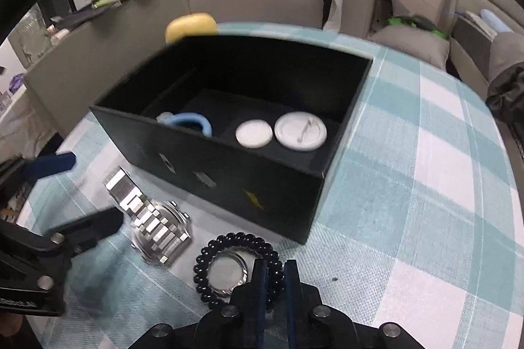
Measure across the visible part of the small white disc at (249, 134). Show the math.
Physical size ~ 3.1 cm
Edge pixels: (235, 134), (273, 134)
Apparent size = 273 - 235 = 38 px
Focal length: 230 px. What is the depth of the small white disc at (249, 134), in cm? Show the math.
Depth = focal length * physical size / apparent size = 230 * 3.1 / 38 = 18.8 cm
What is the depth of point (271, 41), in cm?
13.9
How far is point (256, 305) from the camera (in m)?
0.082
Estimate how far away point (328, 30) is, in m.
0.865
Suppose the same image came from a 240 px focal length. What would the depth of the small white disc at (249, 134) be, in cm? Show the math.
Depth = focal length * physical size / apparent size = 240 * 3.1 / 38 = 19.6 cm
